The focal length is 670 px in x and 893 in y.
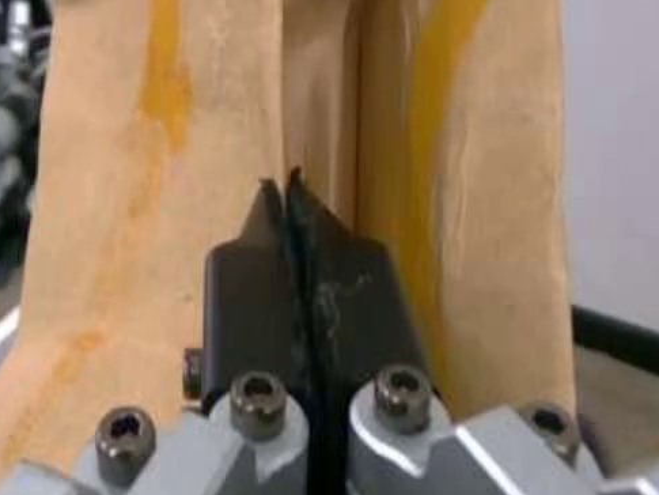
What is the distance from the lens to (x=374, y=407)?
0.097 metres

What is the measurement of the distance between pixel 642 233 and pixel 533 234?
82.6cm

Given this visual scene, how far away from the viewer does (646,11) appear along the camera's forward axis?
0.776 meters

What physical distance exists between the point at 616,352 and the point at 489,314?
3.064 feet

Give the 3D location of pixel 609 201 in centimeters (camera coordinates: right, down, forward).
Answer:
(34.8, -4.4, 90.4)

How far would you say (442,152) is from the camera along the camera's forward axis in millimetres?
153

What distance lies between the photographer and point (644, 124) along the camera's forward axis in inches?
32.72

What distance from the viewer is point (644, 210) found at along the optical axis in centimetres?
87.9

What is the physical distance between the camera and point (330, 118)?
0.595 ft

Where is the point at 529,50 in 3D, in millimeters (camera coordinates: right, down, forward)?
(41, -31, 146)

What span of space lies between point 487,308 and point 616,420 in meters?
0.887

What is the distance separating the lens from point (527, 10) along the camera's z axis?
147 millimetres

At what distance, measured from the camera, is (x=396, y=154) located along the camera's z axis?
0.560ft

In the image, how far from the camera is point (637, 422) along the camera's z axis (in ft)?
3.078

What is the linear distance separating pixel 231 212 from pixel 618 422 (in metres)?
0.911

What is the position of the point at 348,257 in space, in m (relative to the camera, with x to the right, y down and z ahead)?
(0.003, 0.001, 0.123)

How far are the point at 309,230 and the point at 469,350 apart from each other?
1.63 inches

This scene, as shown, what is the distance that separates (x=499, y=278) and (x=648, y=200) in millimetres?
805
